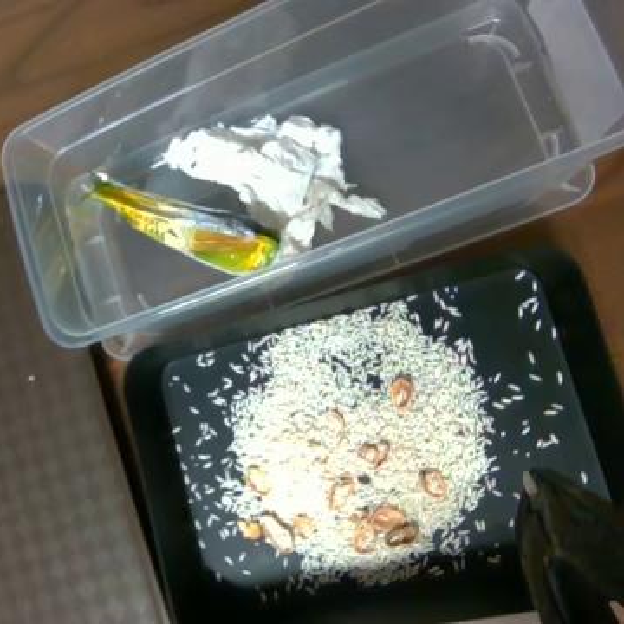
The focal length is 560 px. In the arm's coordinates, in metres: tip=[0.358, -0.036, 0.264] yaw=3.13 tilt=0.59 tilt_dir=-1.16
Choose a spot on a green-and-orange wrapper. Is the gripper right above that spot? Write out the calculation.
Green-and-orange wrapper: pixel (186, 226)
Spot straight below the gripper: (346, 407)
Offset right in the image ≈ -0.098 m
Offset up in the image ≈ 0.115 m
Image right, in the arm's axes = (cos(yaw), sin(yaw)) = (cos(3.13), sin(3.13)) = (-1.000, 0.012)
Image up, in the arm's axes = (-sin(yaw), cos(yaw)) = (-0.012, -1.000)
Move = offset right × image right + offset up × image up = -0.098 × (-1.000, 0.012) + 0.115 × (-0.012, -1.000) = (0.097, -0.116) m
Target = tip + move = (0.358, -0.036) + (0.097, -0.116) = (0.455, -0.152) m
Length of the move = √(0.097² + (-0.116)²) = 0.151 m
Lined up (within 0.02 m)? 0.151 ≥ 0.02, so no
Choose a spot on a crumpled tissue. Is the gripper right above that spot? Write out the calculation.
Crumpled tissue: pixel (264, 165)
Spot straight below the gripper: (346, 407)
Offset right in the image ≈ -0.046 m
Offset up in the image ≈ 0.149 m
Image right, in the arm's axes = (cos(yaw), sin(yaw)) = (cos(3.13), sin(3.13)) = (-1.000, 0.012)
Image up, in the arm's axes = (-sin(yaw), cos(yaw)) = (-0.012, -1.000)
Move = offset right × image right + offset up × image up = -0.046 × (-1.000, 0.012) + 0.149 × (-0.012, -1.000) = (0.044, -0.150) m
Target = tip + move = (0.358, -0.036) + (0.044, -0.150) = (0.402, -0.186) m
Length of the move = √(0.044² + (-0.150)²) = 0.156 m
Lined up (within 0.02 m)? 0.156 ≥ 0.02, so no
